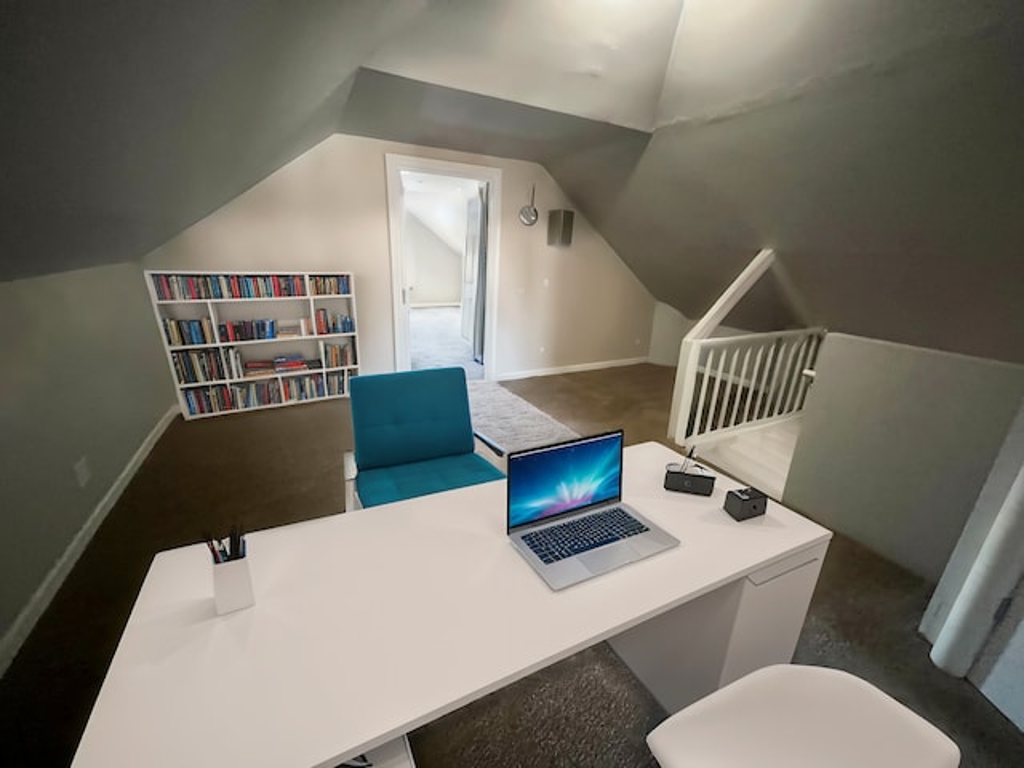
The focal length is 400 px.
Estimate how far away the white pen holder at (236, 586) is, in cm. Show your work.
Edges: (233, 560), (233, 612)
Physical size ≈ 10.6 cm
Apparent size = 612 - 560 = 52 px
Depth = focal length · physical size / apparent size = 400 · 10.6 / 52 = 81.5 cm
